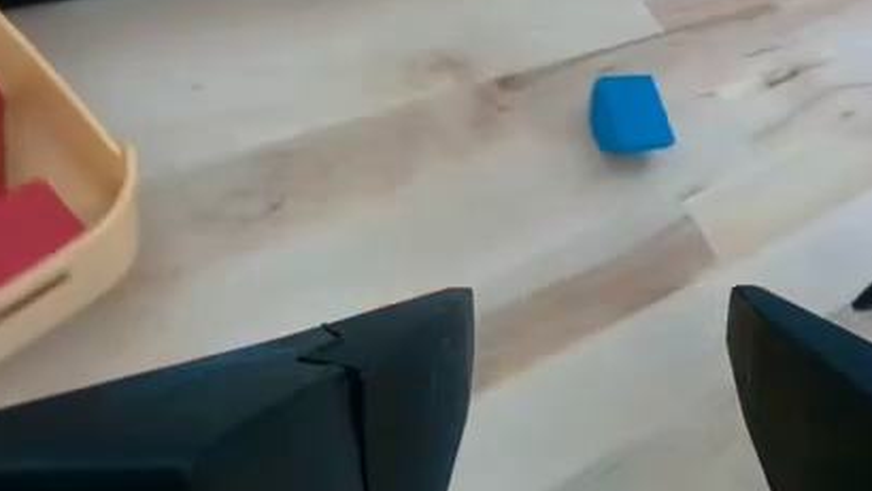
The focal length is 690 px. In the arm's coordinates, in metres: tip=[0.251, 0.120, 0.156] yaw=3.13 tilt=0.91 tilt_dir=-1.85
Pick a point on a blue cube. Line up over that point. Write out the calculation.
Blue cube: pixel (632, 113)
Going straight down, the gripper lands at: (418, 473)
Error right in the picture ≈ 0.084 m
Error up in the picture ≈ 0.163 m
Picture right, in the arm's axes = (cos(yaw), sin(yaw)) = (cos(3.13), sin(3.13)) = (-1.000, 0.012)
Picture up, in the arm's axes = (-sin(yaw), cos(yaw)) = (-0.012, -1.000)
Move = error right × picture right + error up × picture up = 0.084 × (-1.000, 0.012) + 0.163 × (-0.012, -1.000) = (-0.086, -0.162) m
New position = tip + move = (0.251, 0.120) + (-0.086, -0.162) = (0.165, -0.042) m
Length of the move = √((-0.086)² + (-0.162)²) = 0.183 m
Lined up before moving (within 0.02 m)? 0.183 ≥ 0.02, so no
